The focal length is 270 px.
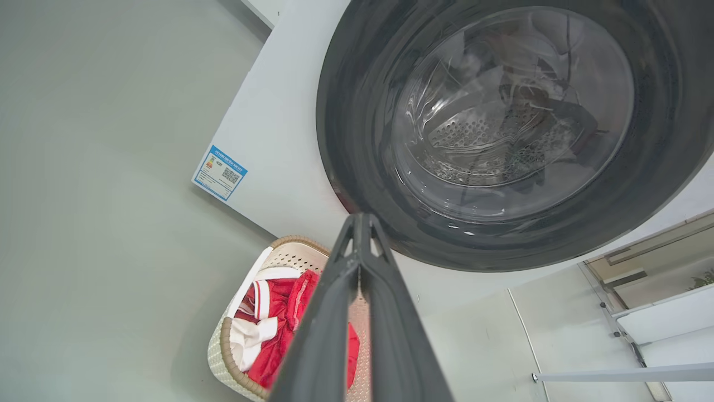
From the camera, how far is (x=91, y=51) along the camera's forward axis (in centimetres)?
53.7

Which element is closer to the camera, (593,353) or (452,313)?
(452,313)

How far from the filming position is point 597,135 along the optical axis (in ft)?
1.121

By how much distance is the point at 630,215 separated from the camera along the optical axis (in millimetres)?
363

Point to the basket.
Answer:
(245, 292)

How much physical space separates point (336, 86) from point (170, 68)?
1.984 feet

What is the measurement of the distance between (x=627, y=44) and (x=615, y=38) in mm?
13

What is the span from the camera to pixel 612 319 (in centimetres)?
240.8

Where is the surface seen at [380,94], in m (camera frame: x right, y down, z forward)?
(0.027, -0.150, 0.337)

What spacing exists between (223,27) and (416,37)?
36.66 inches

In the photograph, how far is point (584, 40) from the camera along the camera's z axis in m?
0.273

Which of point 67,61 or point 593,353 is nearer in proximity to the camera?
point 67,61

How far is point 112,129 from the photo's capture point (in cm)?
49.5

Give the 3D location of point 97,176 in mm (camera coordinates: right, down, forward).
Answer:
(-446, -66, 441)

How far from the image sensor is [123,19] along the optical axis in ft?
2.084

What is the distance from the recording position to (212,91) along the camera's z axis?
726 mm

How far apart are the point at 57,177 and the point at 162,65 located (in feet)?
1.318

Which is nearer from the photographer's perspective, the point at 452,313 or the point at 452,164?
the point at 452,164
